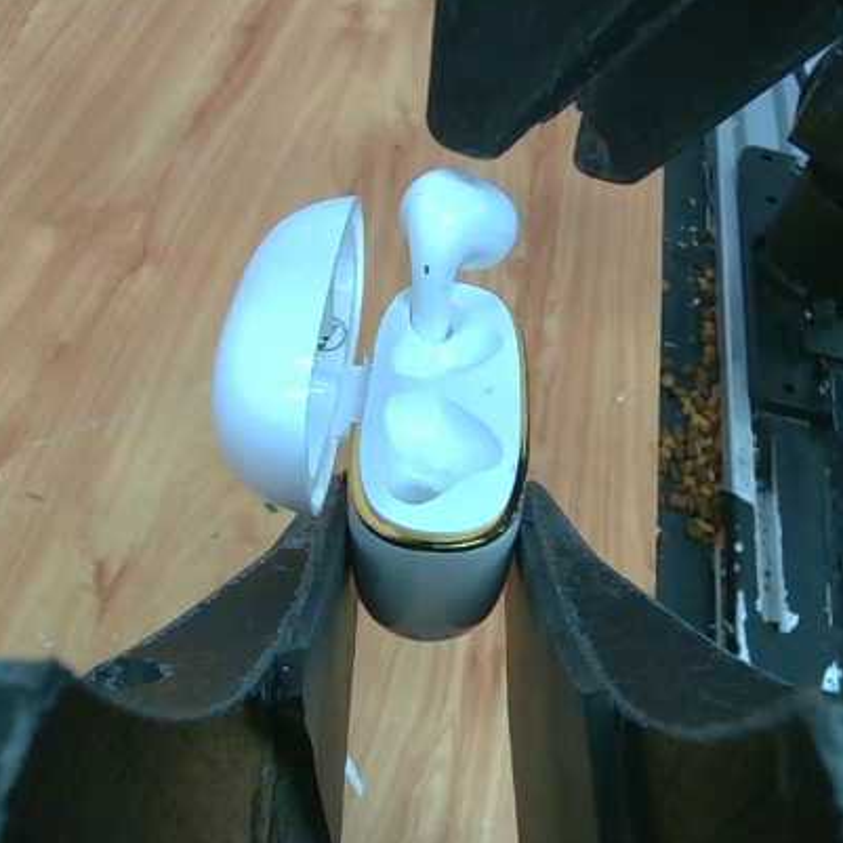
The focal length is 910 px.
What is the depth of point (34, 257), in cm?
41.0
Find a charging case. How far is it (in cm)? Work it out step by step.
Location: (425, 402)
Endpoints: (250, 262), (514, 539)
Span in the image = sqrt((514 - 250)**2 + (539 - 262)**2) = 383 px
Physical span ~ 4.7 cm
Depth = focal length * physical span / span in the image = 910 * 4.7 / 383 = 11.2 cm
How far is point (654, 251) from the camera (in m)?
0.486
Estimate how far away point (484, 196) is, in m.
0.132
